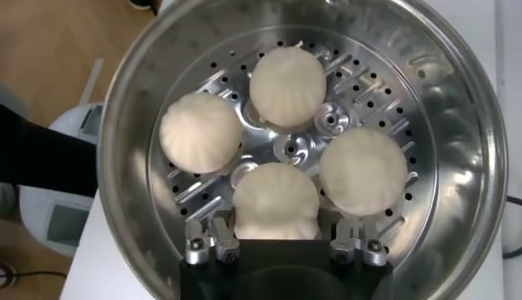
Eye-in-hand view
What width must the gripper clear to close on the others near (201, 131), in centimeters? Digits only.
7
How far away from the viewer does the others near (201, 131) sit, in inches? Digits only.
9
